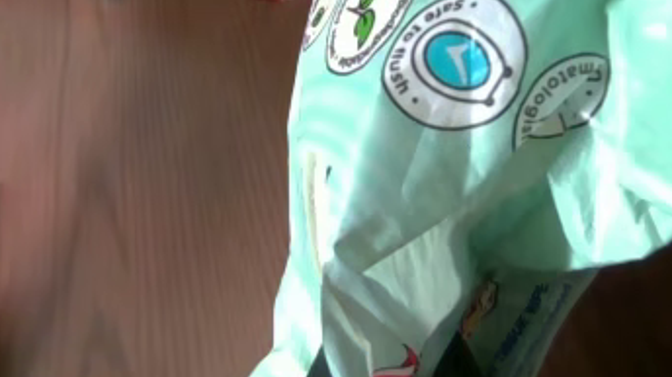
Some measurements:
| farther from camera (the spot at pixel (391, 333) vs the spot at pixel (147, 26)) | spot at pixel (147, 26) |
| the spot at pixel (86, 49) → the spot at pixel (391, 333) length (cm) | 39.1 |
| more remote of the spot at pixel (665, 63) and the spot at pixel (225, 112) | spot at pixel (225, 112) |
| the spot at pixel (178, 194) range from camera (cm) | 26.6 |
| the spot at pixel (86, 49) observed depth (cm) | 41.1 |
